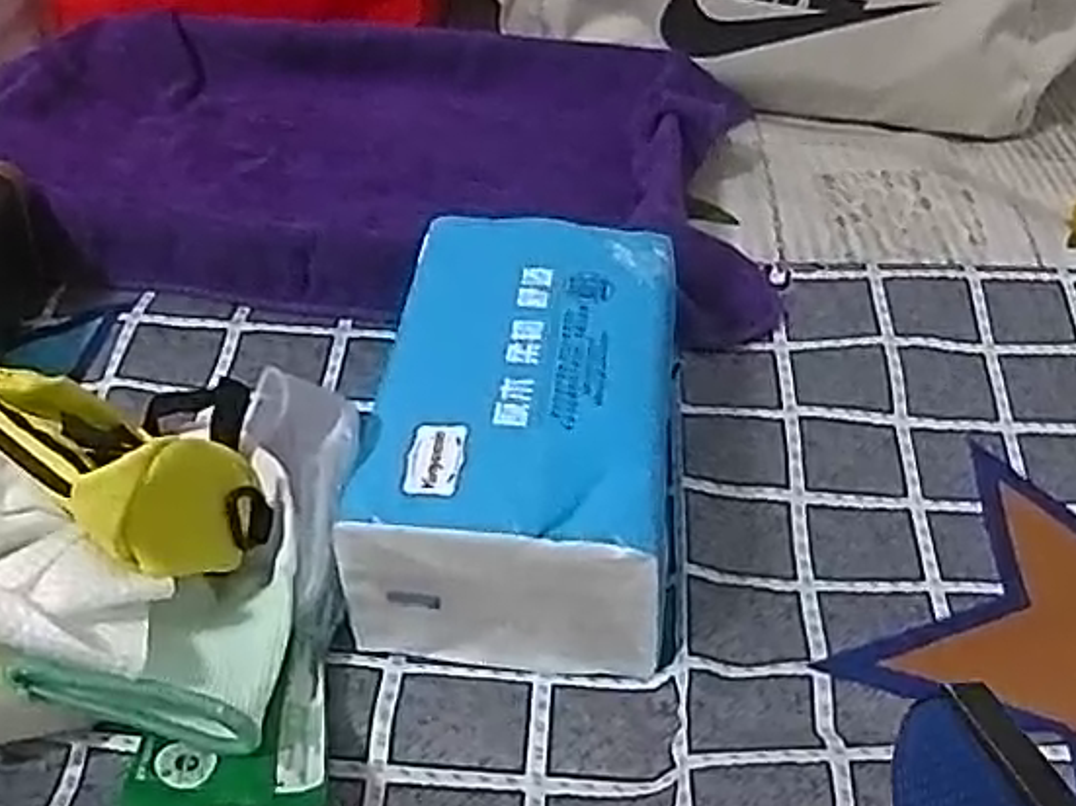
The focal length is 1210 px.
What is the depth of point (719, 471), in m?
0.393
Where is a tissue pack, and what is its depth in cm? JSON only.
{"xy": [528, 440], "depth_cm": 33.0}
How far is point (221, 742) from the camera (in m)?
0.303
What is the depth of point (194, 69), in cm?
64.8
